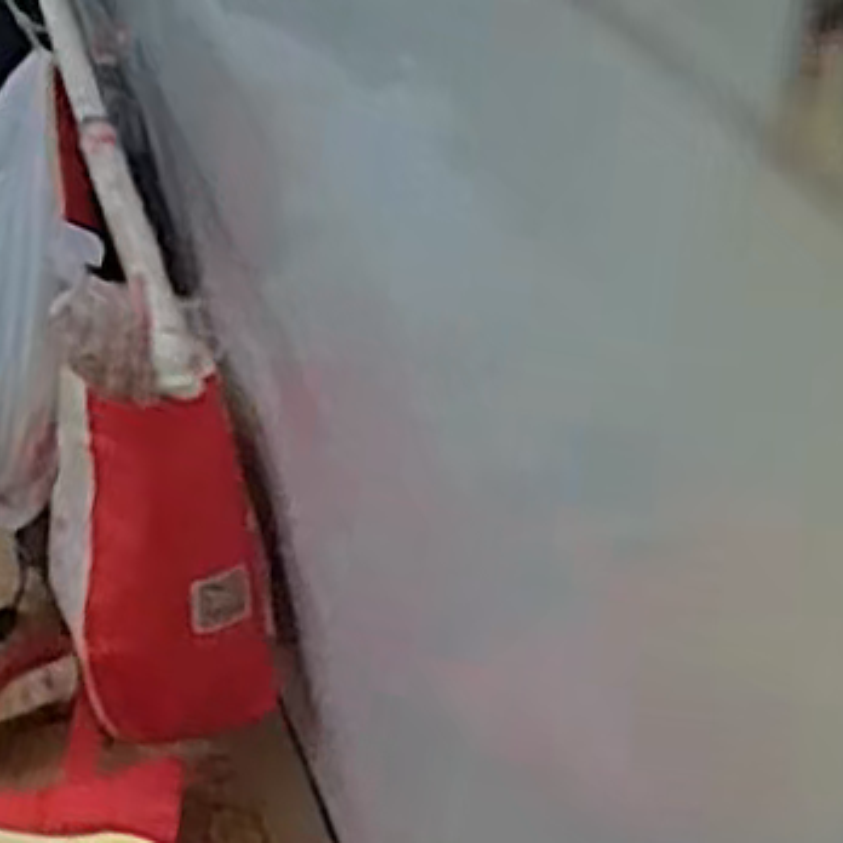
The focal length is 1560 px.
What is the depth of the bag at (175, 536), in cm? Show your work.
Endpoints: (142, 404), (175, 740)
Real span ≈ 25.5 cm
Span in pixels = √((175 − 142)² + (740 − 404)²) = 338 px
Distance from the camera = focal length × real span ÷ span in pixels = 1560 × 25.5 ÷ 338 = 117.7 cm
